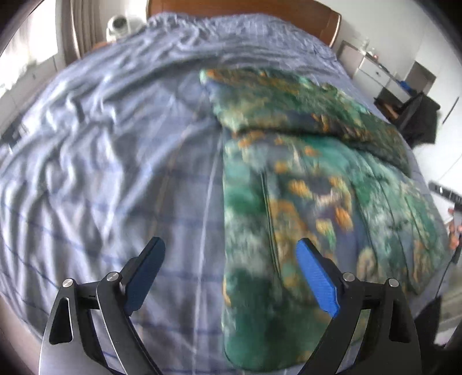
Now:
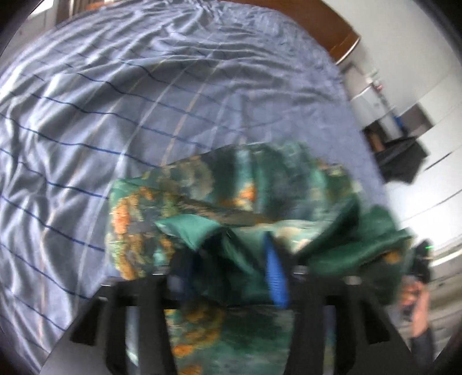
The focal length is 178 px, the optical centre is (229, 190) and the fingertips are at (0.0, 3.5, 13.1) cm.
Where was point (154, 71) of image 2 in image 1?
[180, 64]
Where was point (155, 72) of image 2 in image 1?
[181, 64]
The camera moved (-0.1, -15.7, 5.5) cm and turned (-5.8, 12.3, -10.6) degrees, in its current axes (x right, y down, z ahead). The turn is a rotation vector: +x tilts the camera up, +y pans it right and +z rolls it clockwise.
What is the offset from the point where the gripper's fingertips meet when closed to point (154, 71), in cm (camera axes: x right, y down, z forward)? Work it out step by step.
Same point in image 1: (180, 64)
Lens distortion: too large to triangulate
Estimated depth ≈ 20.4 cm
Right of the camera ≈ -11.2 cm
Down from the camera ≈ -17.9 cm
From the fingertips = (right, down, depth) - fingertips = (-11.2, -17.9, 20.4) - (0.0, 3.5, 13.1) = (-11.2, -21.4, 7.3) cm
Would closing now pinch that exact spot? no
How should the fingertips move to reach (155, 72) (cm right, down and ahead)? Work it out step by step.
Same point in image 1: (181, 64)
Lens distortion: too large to triangulate
Estimated depth ≈ 20.5 cm
Right of the camera ≈ -11.0 cm
Down from the camera ≈ -17.6 cm
From the fingertips = (right, down, depth) - fingertips = (-11.0, -17.6, 20.5) - (0.0, 3.5, 13.1) = (-11.0, -21.1, 7.4) cm
Would closing now pinch that exact spot? no
